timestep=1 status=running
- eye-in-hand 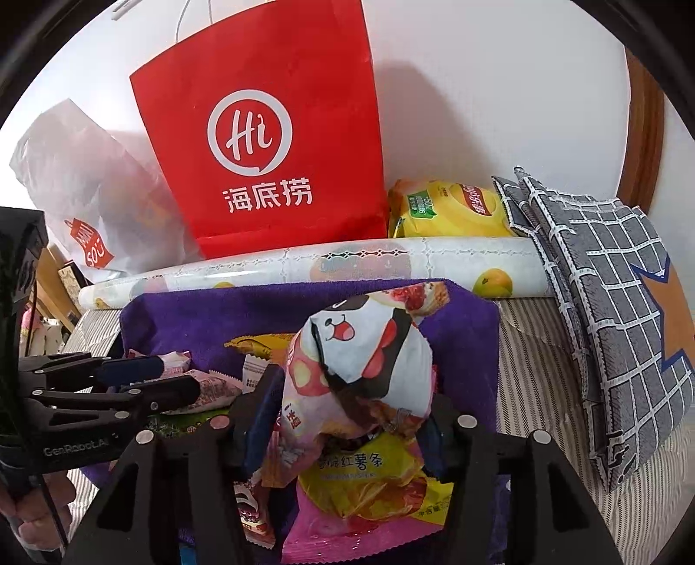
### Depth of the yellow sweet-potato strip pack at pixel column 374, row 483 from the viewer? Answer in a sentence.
The image puts the yellow sweet-potato strip pack at pixel column 374, row 483 at a depth of 89 mm.

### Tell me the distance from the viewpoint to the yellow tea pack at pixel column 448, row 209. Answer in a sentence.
From the viewpoint of this photo, the yellow tea pack at pixel column 448, row 209 is 256 mm away.

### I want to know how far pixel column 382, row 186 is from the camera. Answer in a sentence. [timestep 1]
The camera sees pixel column 382, row 186 at a depth of 216 mm.

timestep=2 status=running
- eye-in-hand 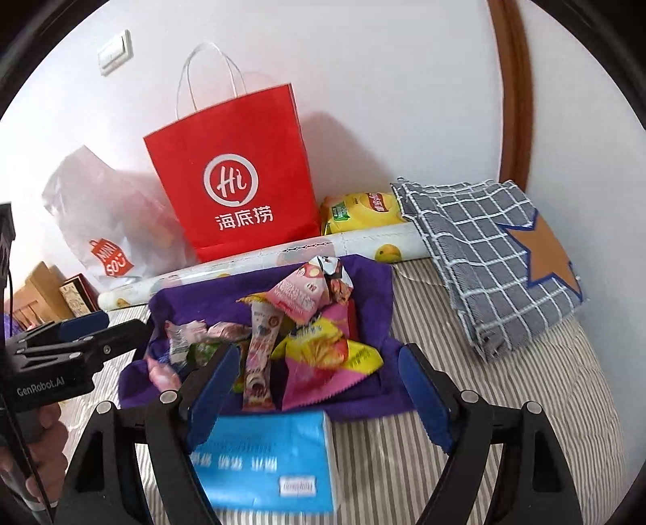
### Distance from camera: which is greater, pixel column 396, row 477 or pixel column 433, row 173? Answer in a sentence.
From the camera's viewpoint, the farther of pixel column 396, row 477 and pixel column 433, row 173 is pixel column 433, row 173.

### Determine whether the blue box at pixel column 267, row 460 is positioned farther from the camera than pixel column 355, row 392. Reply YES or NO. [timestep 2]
NO.

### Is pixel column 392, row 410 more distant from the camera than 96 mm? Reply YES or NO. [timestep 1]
NO.

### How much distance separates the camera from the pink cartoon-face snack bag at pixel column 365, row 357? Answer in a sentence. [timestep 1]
The estimated depth of the pink cartoon-face snack bag at pixel column 365, row 357 from the camera is 75 mm.

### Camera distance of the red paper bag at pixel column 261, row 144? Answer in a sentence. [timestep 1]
The red paper bag at pixel column 261, row 144 is at a depth of 193 mm.

